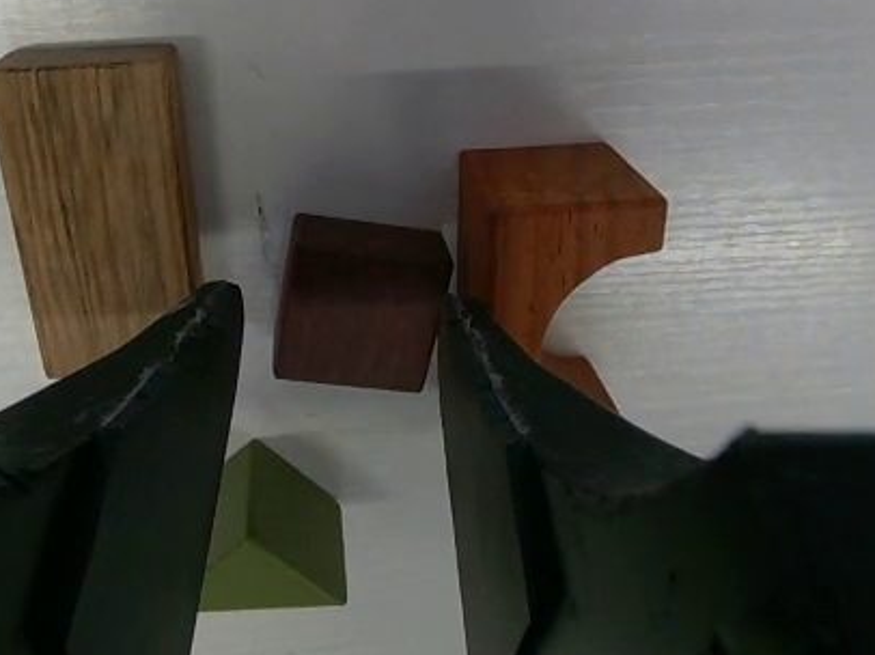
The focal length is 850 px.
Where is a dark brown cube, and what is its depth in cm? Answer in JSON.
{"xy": [363, 302], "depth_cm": 15.5}
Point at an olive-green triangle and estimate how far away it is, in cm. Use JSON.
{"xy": [266, 531], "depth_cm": 16.5}
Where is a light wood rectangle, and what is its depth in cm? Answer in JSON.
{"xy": [89, 203], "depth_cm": 14.6}
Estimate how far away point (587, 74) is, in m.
0.16
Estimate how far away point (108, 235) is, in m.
0.15
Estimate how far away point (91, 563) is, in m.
0.07
